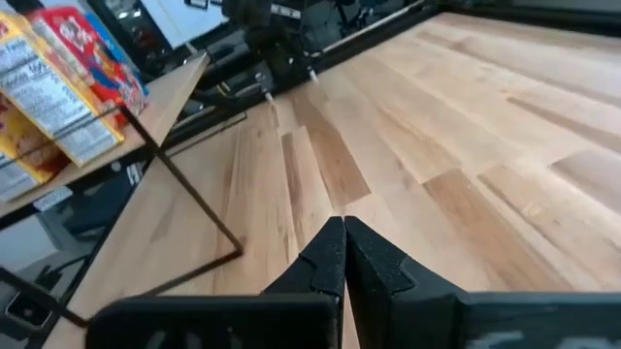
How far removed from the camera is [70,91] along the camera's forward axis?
0.835ft

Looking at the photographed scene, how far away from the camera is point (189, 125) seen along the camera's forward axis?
74.0 centimetres

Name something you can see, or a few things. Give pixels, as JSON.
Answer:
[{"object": "raised wooden shelf board", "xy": [159, 92]}]

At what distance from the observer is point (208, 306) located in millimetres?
35

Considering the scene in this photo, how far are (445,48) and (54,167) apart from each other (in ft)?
1.825

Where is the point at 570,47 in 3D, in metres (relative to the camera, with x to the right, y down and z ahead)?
(0.305, -0.154, 0.376)

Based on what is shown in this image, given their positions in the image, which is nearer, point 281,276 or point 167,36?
point 281,276

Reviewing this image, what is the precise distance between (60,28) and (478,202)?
0.425 meters

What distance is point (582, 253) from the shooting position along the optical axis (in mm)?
197

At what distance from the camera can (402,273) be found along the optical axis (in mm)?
65

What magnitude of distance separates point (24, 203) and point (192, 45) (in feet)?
10.259

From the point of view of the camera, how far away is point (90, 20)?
36.7 cm

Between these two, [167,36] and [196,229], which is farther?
[167,36]

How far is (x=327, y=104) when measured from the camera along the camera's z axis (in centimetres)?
55.1

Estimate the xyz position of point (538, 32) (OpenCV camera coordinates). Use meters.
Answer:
(0.311, -0.201, 0.437)

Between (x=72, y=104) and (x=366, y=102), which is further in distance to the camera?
(x=366, y=102)

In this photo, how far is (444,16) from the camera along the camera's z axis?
2.128 feet

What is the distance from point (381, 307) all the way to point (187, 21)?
11.157 ft
